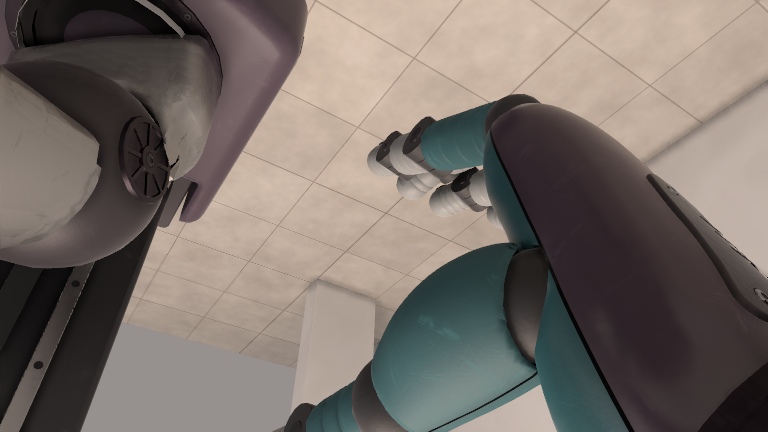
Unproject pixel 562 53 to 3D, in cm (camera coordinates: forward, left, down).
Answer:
(143.2, -47.9, -43.6)

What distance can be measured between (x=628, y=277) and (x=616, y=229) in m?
0.011

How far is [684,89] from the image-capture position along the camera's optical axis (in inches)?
59.52

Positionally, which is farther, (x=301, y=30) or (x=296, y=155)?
(x=296, y=155)

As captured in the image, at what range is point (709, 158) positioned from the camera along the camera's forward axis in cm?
154.3

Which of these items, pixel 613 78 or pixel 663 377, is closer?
pixel 663 377

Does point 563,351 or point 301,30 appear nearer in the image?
point 563,351

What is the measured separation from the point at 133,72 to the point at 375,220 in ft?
5.541

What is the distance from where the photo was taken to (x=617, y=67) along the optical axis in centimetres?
146.1

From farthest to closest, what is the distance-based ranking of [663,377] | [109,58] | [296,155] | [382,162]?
[296,155], [109,58], [382,162], [663,377]

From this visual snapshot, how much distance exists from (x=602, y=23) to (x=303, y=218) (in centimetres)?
119.1

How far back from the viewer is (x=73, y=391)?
1.130 feet

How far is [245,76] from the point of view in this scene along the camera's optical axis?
0.380 metres

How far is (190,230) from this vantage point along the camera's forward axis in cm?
209.4

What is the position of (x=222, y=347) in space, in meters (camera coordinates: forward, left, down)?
(2.915, 0.881, 0.718)

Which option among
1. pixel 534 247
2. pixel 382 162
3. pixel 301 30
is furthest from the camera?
pixel 301 30

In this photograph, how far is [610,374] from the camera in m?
0.076

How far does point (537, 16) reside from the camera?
1.351 m

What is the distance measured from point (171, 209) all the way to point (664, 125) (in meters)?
1.537

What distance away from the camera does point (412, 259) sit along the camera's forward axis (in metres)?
2.208

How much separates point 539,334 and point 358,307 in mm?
2326

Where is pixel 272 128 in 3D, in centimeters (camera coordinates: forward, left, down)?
(166.9, 34.8, -27.3)

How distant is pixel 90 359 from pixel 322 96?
1.287m
